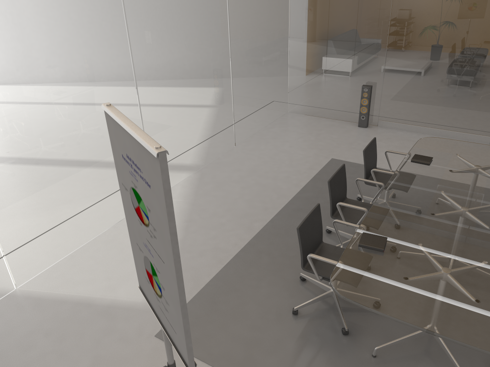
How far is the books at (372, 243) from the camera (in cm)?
315.0
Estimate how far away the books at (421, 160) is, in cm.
435.6
